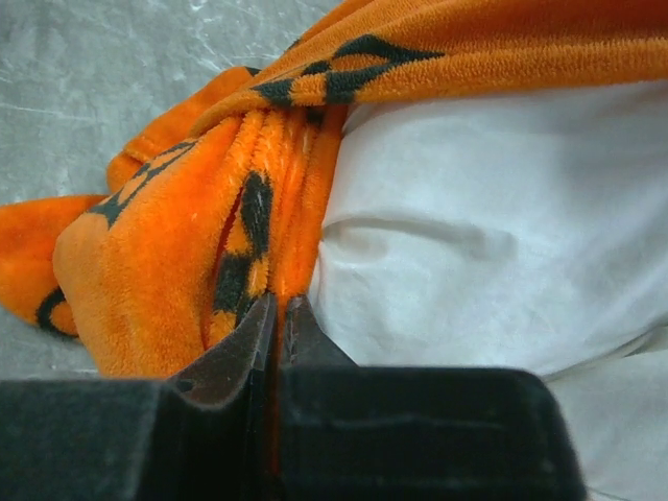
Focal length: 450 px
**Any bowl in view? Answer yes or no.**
no

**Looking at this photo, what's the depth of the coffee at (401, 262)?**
no coffee in view

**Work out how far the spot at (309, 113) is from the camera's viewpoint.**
around 15.8 centimetres

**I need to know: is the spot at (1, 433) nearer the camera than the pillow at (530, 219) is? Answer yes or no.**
yes

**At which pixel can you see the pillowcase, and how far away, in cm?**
(479, 230), 12.5 centimetres

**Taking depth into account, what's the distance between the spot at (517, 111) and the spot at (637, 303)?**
around 6.1 centimetres

